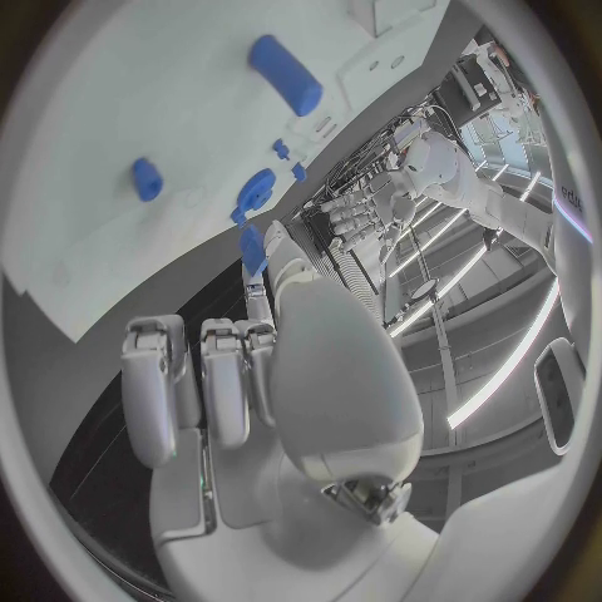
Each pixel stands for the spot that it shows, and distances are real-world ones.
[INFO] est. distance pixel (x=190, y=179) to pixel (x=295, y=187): 34.1 centimetres
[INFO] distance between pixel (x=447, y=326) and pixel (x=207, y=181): 371.0 centimetres
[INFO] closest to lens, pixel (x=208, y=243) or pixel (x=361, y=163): pixel (x=208, y=243)
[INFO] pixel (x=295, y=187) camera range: 39.7 centimetres
